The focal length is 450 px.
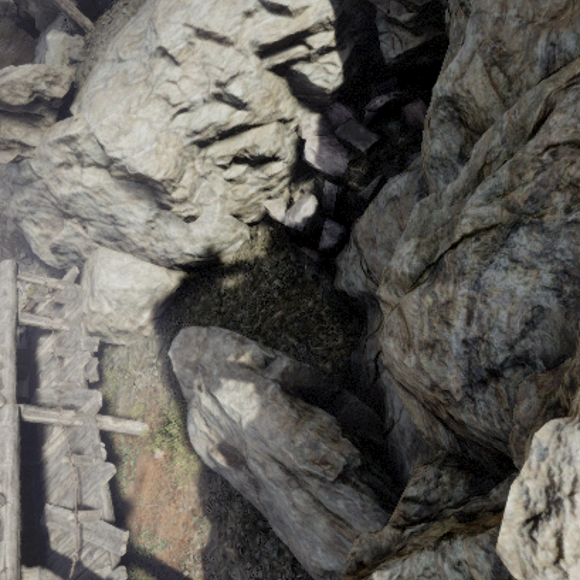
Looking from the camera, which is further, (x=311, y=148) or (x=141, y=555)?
(x=141, y=555)

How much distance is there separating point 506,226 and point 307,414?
17.3 ft

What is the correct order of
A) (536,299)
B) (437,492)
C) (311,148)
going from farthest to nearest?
1. (311,148)
2. (437,492)
3. (536,299)

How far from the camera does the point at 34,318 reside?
14765 millimetres

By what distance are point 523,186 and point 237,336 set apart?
6.77 metres

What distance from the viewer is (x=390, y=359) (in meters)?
4.84

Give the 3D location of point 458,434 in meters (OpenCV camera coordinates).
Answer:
(1.50, 1.30, 4.34)

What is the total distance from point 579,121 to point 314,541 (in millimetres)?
7540

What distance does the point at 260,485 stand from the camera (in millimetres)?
9281

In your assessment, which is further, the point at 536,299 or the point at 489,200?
the point at 489,200

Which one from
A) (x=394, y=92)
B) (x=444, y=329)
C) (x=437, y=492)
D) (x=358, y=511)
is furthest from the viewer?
(x=394, y=92)

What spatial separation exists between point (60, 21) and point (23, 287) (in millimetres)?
13239

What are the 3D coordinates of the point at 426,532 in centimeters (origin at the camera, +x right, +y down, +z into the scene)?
(107, 194, 387)

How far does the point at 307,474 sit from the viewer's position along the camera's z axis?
24.3 feet

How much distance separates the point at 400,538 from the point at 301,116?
1089cm

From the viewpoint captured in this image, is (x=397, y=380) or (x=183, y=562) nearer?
(x=397, y=380)

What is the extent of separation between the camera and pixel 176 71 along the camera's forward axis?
11723mm

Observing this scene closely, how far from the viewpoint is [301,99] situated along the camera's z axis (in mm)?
12418

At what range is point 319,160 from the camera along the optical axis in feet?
38.2

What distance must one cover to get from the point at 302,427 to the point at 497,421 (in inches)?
178

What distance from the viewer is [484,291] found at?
3.78 metres

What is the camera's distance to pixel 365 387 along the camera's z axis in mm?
9557

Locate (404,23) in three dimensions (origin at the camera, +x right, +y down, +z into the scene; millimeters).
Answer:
(2420, -5728, 9700)
